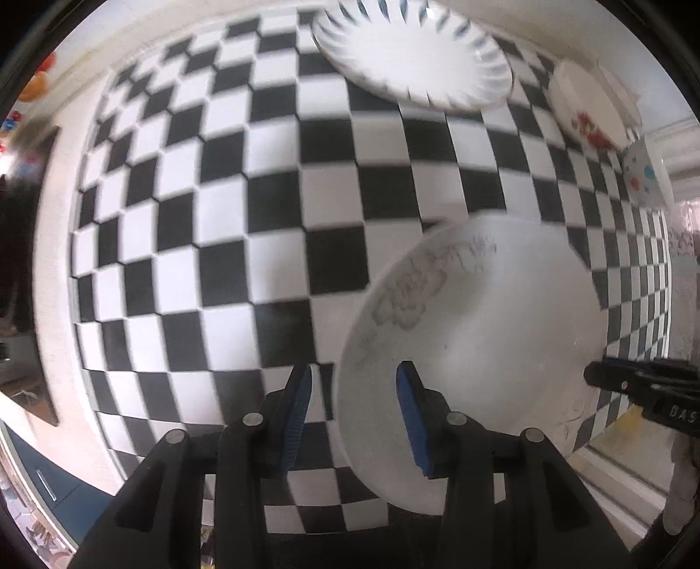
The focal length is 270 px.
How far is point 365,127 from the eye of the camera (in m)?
0.158

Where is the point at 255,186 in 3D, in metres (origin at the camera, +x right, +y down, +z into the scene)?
(-0.063, -0.070, 0.153)

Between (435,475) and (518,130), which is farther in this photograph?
(518,130)

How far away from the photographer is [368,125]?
0.158 m

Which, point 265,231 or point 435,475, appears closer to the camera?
point 435,475

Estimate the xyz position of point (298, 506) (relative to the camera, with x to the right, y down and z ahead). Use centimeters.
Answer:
(-4.6, 17.6, 17.0)

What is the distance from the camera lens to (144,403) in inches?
5.94

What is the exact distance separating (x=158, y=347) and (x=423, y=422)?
179mm

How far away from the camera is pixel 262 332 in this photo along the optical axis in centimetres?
15.9

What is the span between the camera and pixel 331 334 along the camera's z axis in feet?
0.540

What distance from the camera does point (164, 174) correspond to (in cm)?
14.5

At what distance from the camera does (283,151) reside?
154mm

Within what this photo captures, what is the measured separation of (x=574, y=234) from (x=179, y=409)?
1.179ft

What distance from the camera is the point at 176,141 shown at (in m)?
0.144

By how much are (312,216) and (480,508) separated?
0.161 metres

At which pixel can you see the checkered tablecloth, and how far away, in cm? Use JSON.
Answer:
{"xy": [245, 218], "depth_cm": 15.4}

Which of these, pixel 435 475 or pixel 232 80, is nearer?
pixel 435 475

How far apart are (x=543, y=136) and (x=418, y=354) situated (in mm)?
237
